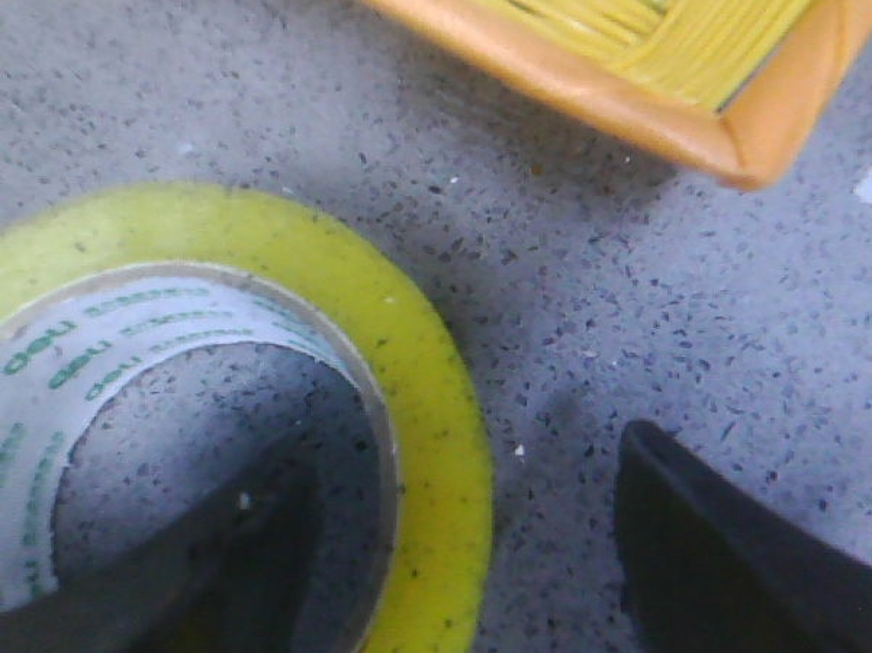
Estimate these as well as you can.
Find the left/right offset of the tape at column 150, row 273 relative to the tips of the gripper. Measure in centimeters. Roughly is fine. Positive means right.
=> -5
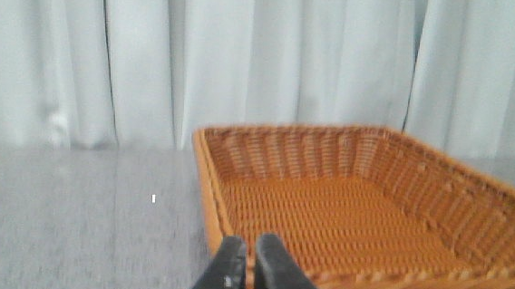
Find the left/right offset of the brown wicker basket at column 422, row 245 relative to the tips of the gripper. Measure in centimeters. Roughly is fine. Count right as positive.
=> +15
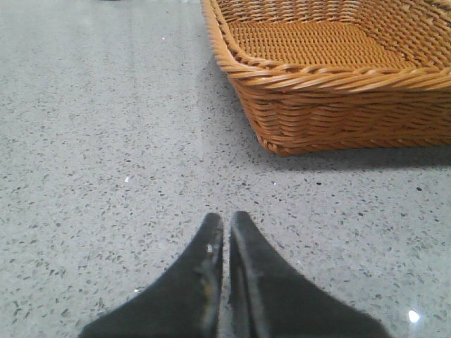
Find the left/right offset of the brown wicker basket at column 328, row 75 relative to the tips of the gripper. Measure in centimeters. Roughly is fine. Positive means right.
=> +5
